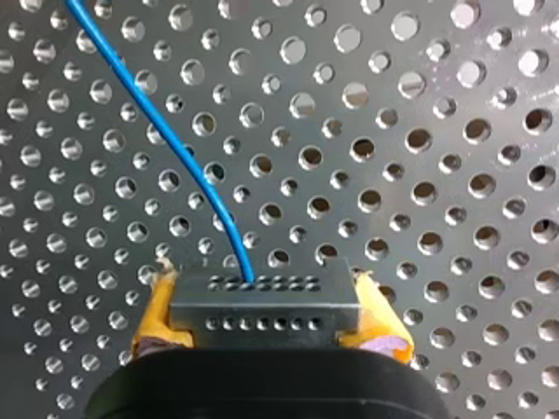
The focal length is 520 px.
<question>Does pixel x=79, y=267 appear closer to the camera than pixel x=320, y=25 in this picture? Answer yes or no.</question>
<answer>No</answer>
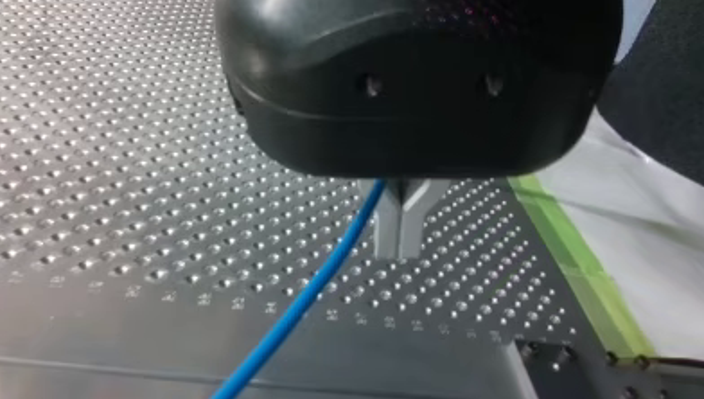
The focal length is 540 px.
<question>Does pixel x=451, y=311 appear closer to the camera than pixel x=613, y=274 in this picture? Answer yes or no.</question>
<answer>Yes</answer>
